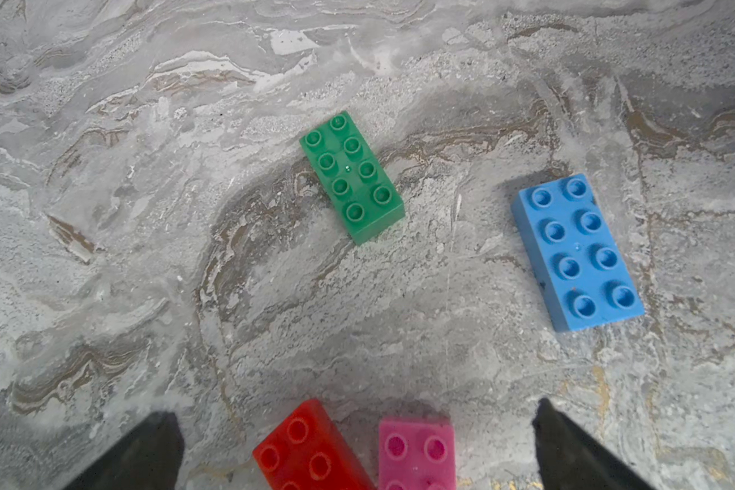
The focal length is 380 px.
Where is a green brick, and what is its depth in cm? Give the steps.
Pixel: (356, 183)
Opposite edges: (321, 125), (383, 229)
Apparent size = √((383 − 321)² + (229 − 125)²) = 121 px
Real size ≈ 6.7 cm
Depth = focal length × real size / apparent size = 380 × 6.7 / 121 = 21.0 cm
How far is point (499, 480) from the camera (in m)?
0.17
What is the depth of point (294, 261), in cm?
21.4
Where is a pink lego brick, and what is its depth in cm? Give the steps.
Pixel: (416, 486)
Opposite edges: (379, 468), (455, 469)
Apparent size = √((455 − 379)² + (469 − 468)²) = 76 px
Real size ≈ 3.1 cm
Depth = focal length × real size / apparent size = 380 × 3.1 / 76 = 15.5 cm
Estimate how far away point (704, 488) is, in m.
0.15
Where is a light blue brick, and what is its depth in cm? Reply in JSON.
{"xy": [586, 284], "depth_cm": 16.8}
